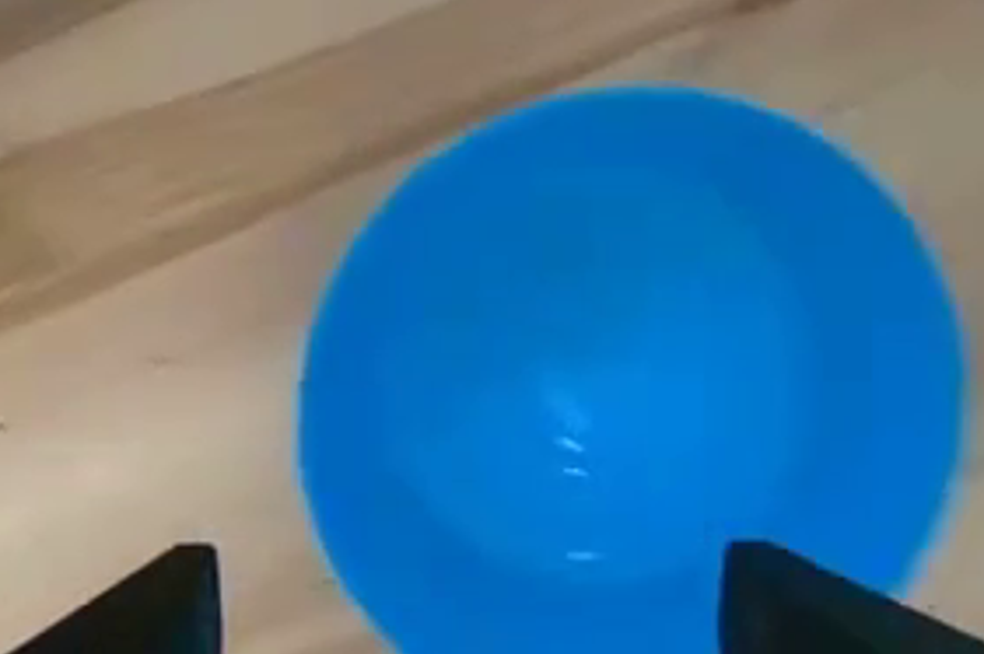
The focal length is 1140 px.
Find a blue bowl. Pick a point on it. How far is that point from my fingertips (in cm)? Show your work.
Where the fingertips would meet: pixel (482, 604), depth ≈ 11.0 cm
Blue bowl: pixel (635, 365), depth ≈ 23.8 cm
Forward = object depth - fingertip depth = 23.8 - 11.0 = 12.8 cm
Right of the fingertips ≈ 4.4 cm
Down from the fingertips ≈ -2.8 cm
Straight-line distance = √(forward² + right² + down²) = √(12.8² + 4.4² + (-2.8)²) = 13.8 cm
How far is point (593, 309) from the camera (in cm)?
23.4
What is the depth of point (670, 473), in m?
0.243
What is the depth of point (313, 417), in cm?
20.8
